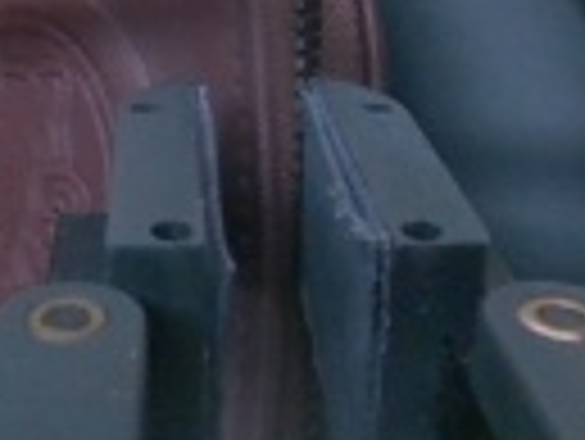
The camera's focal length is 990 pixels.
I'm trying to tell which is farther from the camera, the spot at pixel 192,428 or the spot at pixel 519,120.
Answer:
the spot at pixel 519,120
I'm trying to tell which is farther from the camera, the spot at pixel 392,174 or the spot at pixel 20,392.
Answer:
the spot at pixel 392,174
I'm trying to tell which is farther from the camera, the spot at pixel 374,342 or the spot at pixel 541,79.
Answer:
the spot at pixel 541,79
